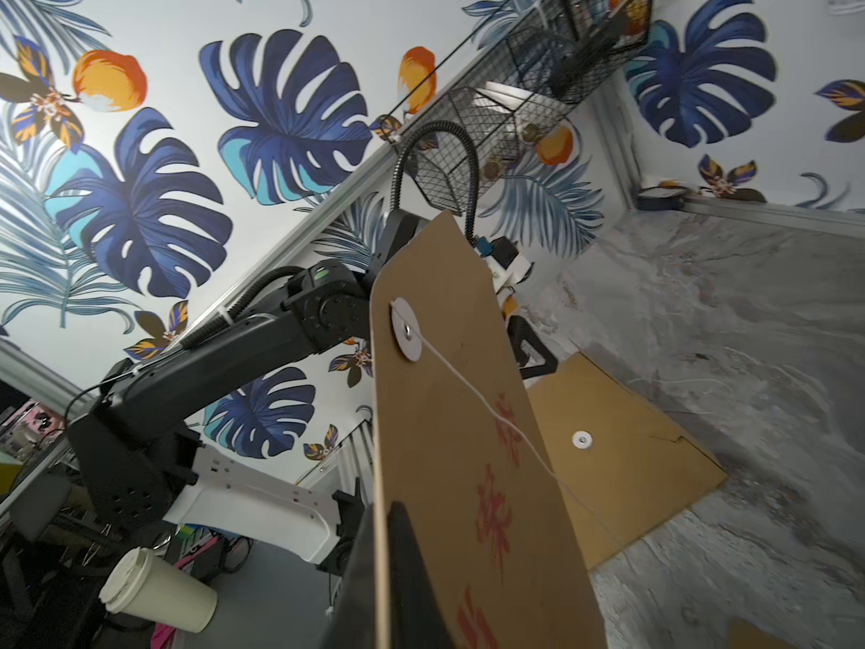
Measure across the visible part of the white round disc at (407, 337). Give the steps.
Actual size ≈ 2.4 cm
Edges: (399, 297), (413, 361)
Size in pixels = √((413 − 399)² + (361 − 297)²) = 66 px
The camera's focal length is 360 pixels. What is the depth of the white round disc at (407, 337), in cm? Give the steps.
Distance from the camera = focal length × actual size / size in pixels = 360 × 2.4 / 66 = 13.1 cm
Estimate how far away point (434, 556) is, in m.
0.099
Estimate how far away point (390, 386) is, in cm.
11.0
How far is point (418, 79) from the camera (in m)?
0.590
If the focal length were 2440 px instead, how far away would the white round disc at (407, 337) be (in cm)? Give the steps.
Distance from the camera = focal length × actual size / size in pixels = 2440 × 2.4 / 66 = 88.7 cm
